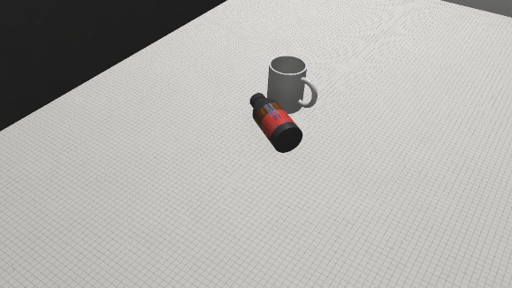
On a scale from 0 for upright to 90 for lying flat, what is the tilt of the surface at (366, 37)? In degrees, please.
roughly 90 degrees
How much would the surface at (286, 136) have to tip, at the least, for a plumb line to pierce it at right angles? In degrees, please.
roughly 90 degrees
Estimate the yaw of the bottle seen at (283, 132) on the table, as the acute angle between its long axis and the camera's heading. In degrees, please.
roughly 26 degrees
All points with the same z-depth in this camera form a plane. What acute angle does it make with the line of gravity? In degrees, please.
roughly 40 degrees
